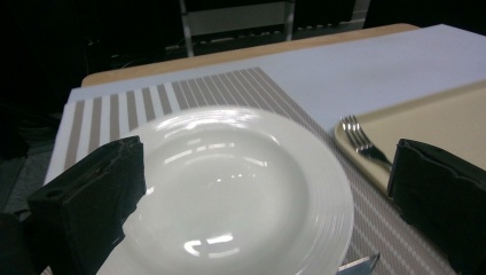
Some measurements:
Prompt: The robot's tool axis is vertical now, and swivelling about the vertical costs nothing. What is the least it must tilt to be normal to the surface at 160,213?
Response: approximately 9 deg

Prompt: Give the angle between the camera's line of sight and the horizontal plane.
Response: approximately 41 deg

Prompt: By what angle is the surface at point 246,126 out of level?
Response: approximately 25 deg

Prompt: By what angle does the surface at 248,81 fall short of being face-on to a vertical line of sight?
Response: approximately 1 deg

